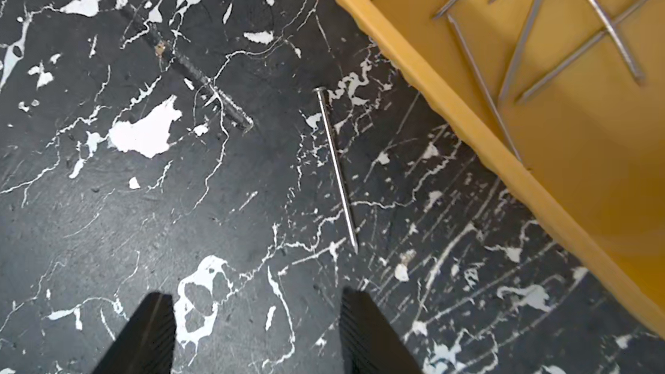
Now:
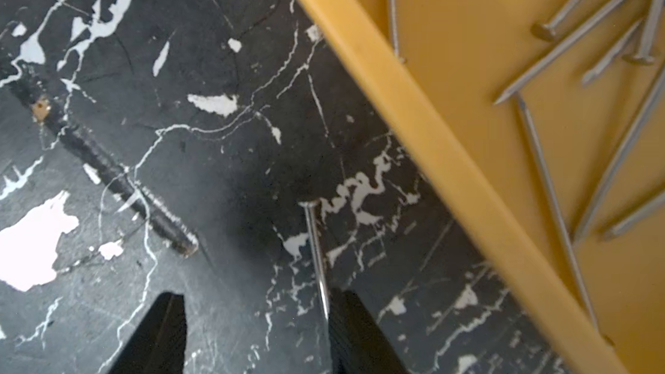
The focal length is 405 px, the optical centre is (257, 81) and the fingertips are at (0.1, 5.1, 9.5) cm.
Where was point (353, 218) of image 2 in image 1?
[349, 101]
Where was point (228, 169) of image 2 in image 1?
[269, 76]
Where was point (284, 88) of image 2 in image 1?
[301, 24]
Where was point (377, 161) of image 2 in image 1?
[362, 64]
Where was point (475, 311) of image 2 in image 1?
[437, 160]
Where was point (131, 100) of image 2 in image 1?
[210, 39]
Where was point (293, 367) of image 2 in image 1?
[317, 202]
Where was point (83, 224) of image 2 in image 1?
[184, 114]
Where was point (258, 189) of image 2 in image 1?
[288, 87]
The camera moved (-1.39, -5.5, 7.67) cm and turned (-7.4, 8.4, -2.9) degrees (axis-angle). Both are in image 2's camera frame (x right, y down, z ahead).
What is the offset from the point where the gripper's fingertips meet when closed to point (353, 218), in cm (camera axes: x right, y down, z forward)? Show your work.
Match in image 1: (349, 101)
Lens distortion: small
Corrected for the turn = (349, 101) rotated by (7.4, -8.4, 2.9) degrees = (288, 52)
Disparity in y = 52 - 218 = -166 px
Pixels from centre = 52 - 81 = -29 px
Depth = (focal length * move down - pixels from centre * move ahead) / disparity = (405 * (-5.5) - (-29) * 7.67) / (-166) = (-2227.5 - (-222.43)) / (-166) = -2005.07 / (-166) = 12.1 cm
Right of the camera ≈ 2.9 cm
Down from the camera ≈ 3.8 cm
Offset = (right, down, depth) - fingertips = (2.9, 3.8, 12.1) - (0.1, 5.1, 9.5) = (2.8, -1.3, 2.6) cm
If I closed now, would that point be between the fingertips? no
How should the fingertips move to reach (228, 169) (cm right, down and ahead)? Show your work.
Match in image 1: (269, 76)
Lens distortion: small
Corrected for the turn = (269, 76) rotated by (7.4, -8.4, 2.9) degrees = (211, 22)
Disparity in y = 22 - 169 = -147 px
Pixels from centre = 22 - 81 = -59 px
Depth = (focal length * move down - pixels from centre * move ahead) / disparity = (405 * (-5.5) - (-59) * 7.67) / (-147) = (-2227.5 - (-452.53)) / (-147) = -1774.97 / (-147) = 12.1 cm
Right of the camera = (x - centre x) * depth / focal length = (228 - 257) * 12.1 / 405 = -0.9 cm
Down from the camera = (y - centre y) * depth / focal length = (169 - 81) * 12.1 / 405 = 2.6 cm
Offset = (right, down, depth) - fingertips = (-0.9, 2.6, 12.1) - (0.1, 5.1, 9.5) = (-1.0, -2.5, 2.6) cm
If I closed now, would that point be between the fingertips? no
